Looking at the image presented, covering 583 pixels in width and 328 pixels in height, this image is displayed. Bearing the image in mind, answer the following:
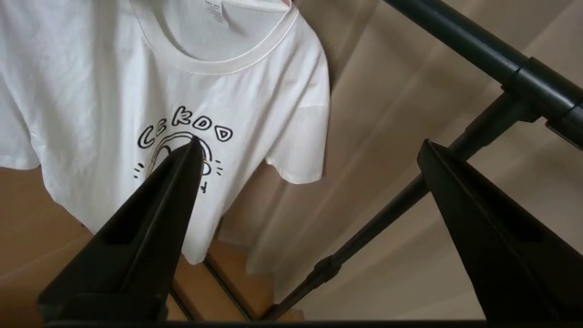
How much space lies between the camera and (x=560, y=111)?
0.588ft

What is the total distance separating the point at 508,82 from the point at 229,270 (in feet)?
3.897

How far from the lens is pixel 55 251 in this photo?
1.049m

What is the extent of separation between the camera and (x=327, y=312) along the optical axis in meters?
1.057

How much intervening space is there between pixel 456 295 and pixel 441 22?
0.578m

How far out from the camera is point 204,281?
1145 mm

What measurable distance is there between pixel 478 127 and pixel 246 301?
3.724 ft

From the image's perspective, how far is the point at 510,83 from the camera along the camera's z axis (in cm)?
19.3

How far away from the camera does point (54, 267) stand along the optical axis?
1.017m

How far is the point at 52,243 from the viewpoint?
105.9 cm

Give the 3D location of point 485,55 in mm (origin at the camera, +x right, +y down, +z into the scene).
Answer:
(134, -75, 197)

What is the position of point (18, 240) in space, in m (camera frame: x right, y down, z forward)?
(-0.958, 0.269, 1.030)

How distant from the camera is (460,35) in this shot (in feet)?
0.658

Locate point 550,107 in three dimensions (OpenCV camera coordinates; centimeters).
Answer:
(16.6, -3.6, 18.2)

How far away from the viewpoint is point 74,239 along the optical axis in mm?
1093

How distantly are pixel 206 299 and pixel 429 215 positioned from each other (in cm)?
89.7
